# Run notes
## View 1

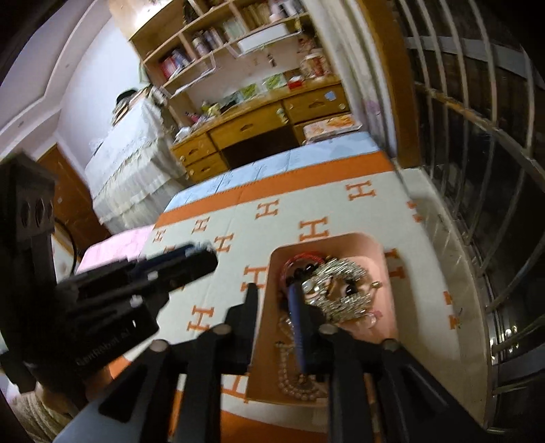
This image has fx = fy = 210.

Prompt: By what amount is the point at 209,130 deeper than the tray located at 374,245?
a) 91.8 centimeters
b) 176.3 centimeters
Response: a

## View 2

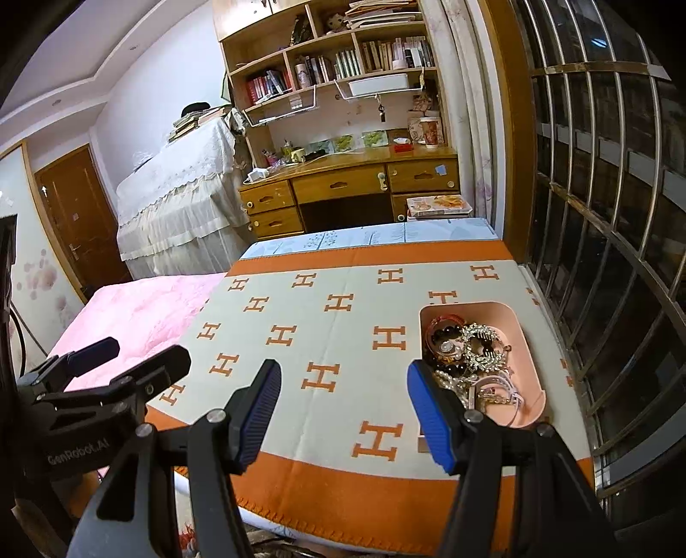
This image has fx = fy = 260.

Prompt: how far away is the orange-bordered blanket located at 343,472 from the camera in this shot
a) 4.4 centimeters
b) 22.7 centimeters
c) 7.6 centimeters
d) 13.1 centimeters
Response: b

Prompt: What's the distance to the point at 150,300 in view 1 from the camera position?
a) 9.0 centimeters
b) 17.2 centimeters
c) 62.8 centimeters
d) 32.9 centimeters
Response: a

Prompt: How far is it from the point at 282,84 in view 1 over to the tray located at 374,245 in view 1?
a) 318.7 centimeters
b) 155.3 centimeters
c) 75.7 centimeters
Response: b

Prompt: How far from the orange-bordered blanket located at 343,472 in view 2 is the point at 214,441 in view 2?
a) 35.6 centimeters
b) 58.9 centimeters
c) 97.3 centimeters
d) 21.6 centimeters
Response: d

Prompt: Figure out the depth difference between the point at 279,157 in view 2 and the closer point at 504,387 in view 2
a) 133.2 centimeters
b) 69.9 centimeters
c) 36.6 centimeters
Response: a

